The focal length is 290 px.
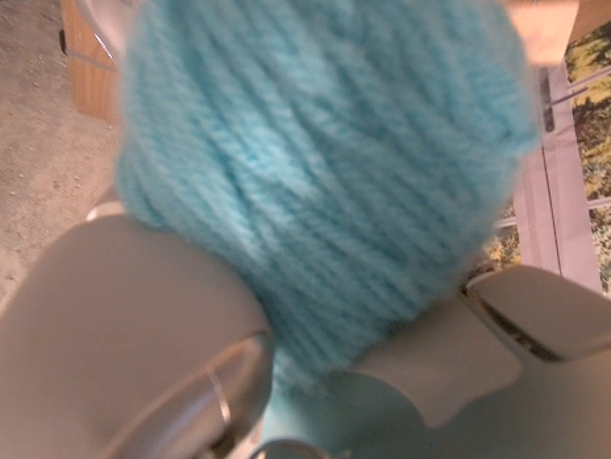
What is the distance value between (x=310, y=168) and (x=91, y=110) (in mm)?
937

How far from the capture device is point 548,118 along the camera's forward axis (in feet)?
1.60

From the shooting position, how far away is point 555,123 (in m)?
0.48

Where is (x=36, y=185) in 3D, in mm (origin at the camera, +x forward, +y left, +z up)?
(749, 632, 93)

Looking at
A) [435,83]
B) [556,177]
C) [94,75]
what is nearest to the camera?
[435,83]

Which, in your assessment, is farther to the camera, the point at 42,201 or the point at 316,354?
the point at 42,201

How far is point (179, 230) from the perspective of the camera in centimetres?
6.8

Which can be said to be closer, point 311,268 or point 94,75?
point 311,268

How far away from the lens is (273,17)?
6.0cm

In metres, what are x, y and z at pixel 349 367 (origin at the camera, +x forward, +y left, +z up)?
(0.065, -0.010, -0.029)

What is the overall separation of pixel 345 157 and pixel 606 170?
0.56 metres

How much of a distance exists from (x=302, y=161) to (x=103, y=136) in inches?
38.22

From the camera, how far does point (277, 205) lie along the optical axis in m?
0.06

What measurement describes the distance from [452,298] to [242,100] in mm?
62

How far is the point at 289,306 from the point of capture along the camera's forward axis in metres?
0.07

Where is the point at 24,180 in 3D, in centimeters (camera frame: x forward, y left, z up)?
(73.9, 64.8, 10.2)

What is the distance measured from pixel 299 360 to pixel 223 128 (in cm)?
5.0

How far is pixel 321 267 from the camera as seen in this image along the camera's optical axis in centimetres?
6.3

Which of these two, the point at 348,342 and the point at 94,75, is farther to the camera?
the point at 94,75

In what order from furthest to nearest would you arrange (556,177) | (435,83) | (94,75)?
(94,75) > (556,177) > (435,83)

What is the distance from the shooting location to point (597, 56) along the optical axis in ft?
1.48

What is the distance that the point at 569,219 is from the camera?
0.43 meters
